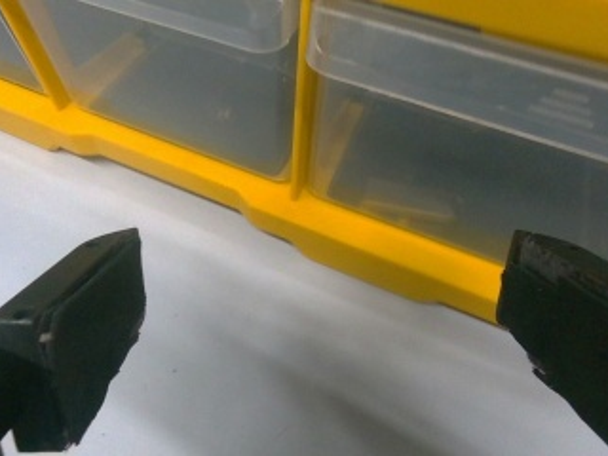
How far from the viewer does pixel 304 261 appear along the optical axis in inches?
6.97

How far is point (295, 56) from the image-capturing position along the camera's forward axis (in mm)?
115

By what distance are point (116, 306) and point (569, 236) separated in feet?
0.41

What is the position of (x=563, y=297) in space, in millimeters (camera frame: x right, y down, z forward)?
(46, 12, 77)

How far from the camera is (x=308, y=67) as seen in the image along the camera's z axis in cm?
11.6

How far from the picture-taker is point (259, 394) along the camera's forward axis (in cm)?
14.7

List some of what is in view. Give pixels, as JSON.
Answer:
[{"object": "clear drawer", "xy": [493, 133]}]

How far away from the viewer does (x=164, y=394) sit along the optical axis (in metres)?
0.14

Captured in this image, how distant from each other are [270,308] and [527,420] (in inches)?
3.87

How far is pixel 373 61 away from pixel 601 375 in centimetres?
7.6

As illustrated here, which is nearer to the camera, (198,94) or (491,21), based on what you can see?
(491,21)

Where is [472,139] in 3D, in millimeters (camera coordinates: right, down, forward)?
(45, -24, 114)

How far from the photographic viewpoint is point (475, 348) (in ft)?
0.53

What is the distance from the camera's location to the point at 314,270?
17.5 cm

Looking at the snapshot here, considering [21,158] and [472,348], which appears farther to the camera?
[21,158]

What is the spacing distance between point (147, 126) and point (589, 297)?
16.4cm

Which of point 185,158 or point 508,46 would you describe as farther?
point 185,158

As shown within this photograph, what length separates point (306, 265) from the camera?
17.6 centimetres
